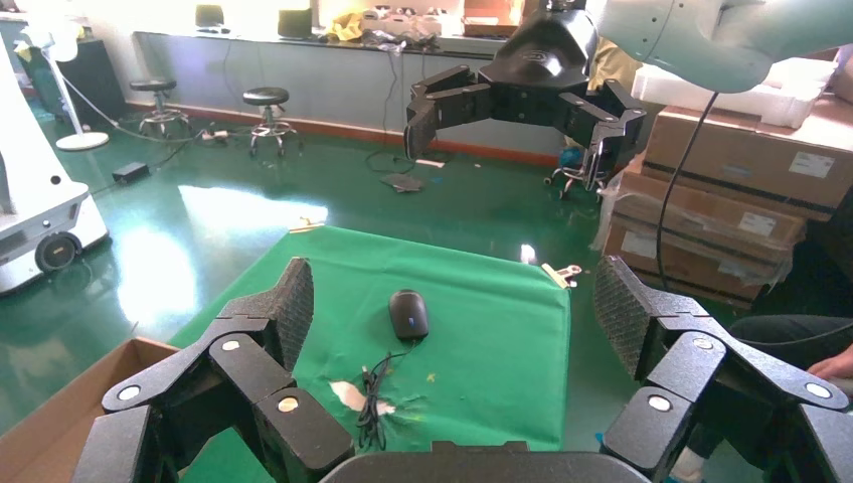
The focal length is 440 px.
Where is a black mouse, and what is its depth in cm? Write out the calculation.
Location: (408, 314)
Edge pixels: (390, 320), (427, 312)
Size in pixels = √((427 − 390)² + (320 − 312)²) = 38 px
Physical size ≈ 6.2 cm
Depth = focal length × physical size ÷ size in pixels = 440 × 6.2 ÷ 38 = 71.8 cm
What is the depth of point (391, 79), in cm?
352.9
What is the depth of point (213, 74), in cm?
398.1
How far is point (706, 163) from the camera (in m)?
1.839
